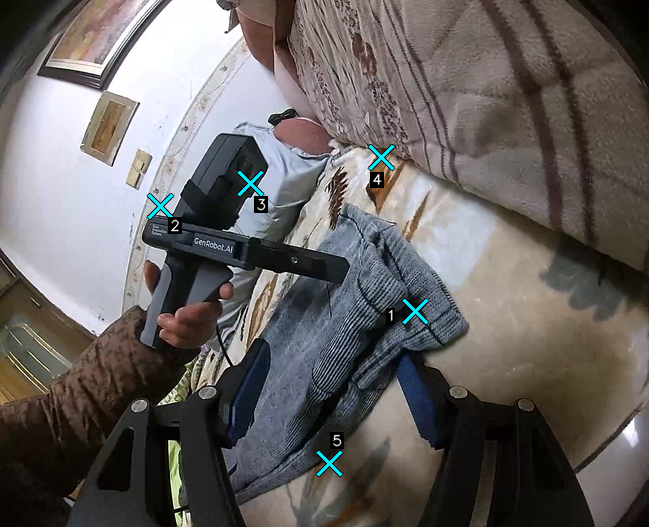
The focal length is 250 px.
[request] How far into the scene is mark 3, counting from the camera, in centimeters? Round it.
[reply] 22 cm
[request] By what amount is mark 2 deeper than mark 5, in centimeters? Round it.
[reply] 75 cm
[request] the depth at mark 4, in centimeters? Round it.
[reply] 29 cm
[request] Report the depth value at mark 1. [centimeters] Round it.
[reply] 11 cm
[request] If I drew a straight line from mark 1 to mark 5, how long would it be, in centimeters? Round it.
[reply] 11 cm
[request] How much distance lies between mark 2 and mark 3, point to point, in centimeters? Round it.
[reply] 96 cm
